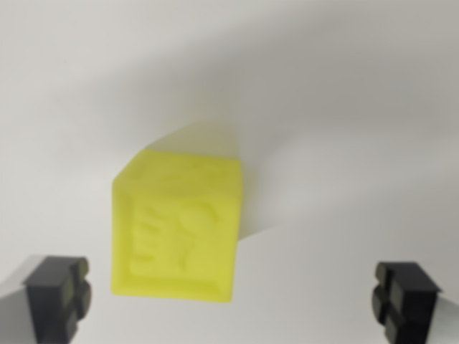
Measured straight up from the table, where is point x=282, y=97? 0.0 centimeters
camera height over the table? 19.3 centimeters
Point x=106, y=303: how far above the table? 0.0 centimeters
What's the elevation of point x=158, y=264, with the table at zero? 4.8 centimeters
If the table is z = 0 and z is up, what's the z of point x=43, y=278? 11.3 centimeters
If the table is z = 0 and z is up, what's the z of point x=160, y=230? 4.7 centimeters
